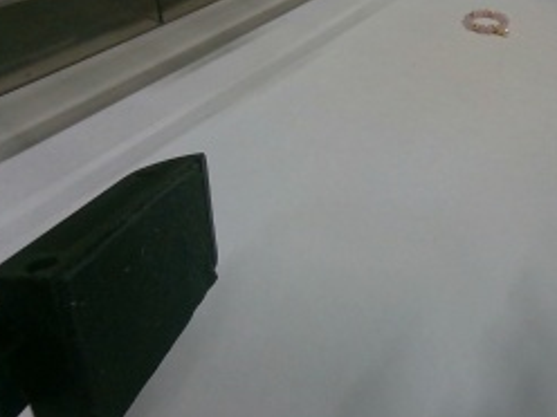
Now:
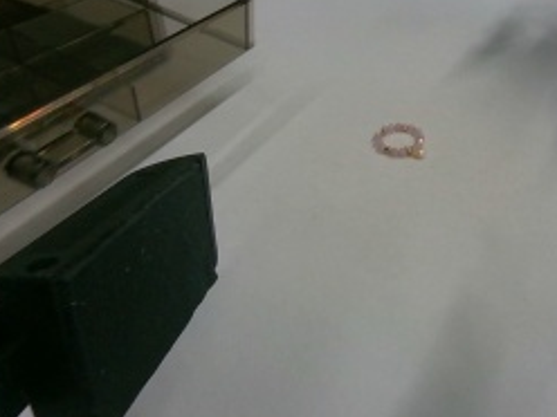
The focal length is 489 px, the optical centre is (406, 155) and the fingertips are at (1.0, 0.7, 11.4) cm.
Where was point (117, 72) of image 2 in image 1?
out of view
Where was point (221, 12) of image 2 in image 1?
out of view
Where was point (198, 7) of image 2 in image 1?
out of view
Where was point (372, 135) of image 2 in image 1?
[463, 16]
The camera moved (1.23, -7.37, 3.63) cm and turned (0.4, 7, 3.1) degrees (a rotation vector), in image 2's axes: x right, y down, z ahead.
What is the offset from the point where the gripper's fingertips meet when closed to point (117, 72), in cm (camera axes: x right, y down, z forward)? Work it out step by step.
In image 1: out of view, so can't triangulate
Depth by eye ~ 18.1 cm
Right of the camera = (x - centre x) * depth / focal length = (117 - 406) * 18.1 / 489 = -10.7 cm
Down from the camera = (y - centre y) * depth / focal length = (72 - 155) * 18.1 / 489 = -3.1 cm
From the fingertips = (right, down, depth) - fingertips = (-10.7, -3.1, 18.1) - (1.0, 0.7, 11.4) = (-11.7, -3.8, 6.7) cm
Would closing now pinch that exact spot? no
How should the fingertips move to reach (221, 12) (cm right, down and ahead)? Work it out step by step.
In image 1: out of view, so can't triangulate
Depth by eye ~ 22.3 cm
Right of the camera = (x - centre x) * depth / focal length = (221 - 406) * 22.3 / 489 = -8.4 cm
Down from the camera = (y - centre y) * depth / focal length = (12 - 155) * 22.3 / 489 = -6.5 cm
From the fingertips = (right, down, depth) - fingertips = (-8.4, -6.5, 22.3) - (1.0, 0.7, 11.4) = (-9.4, -7.2, 10.9) cm
Would closing now pinch that exact spot? no
